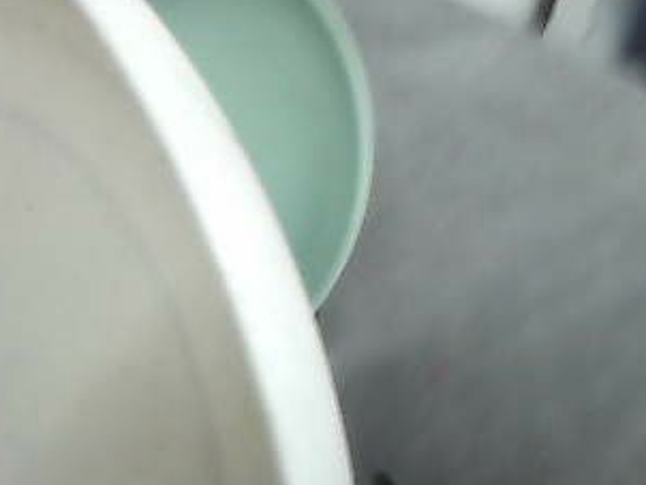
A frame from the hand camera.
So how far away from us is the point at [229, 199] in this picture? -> About 9.0 centimetres from the camera.
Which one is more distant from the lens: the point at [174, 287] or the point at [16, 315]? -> I'd go with the point at [16, 315].
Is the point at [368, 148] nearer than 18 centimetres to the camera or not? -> nope
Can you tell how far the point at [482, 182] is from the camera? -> 69.6 centimetres.
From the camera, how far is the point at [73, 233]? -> Looks like 15.1 centimetres.
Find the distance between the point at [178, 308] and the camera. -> Maybe 13.9 centimetres.
